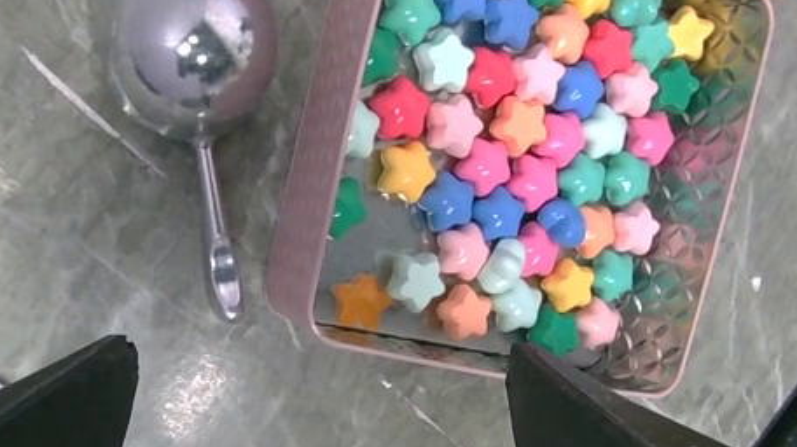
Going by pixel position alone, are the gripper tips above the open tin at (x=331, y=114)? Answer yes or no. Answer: no
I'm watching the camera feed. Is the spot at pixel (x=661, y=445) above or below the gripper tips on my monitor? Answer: below
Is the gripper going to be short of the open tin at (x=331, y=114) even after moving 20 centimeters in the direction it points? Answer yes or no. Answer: no
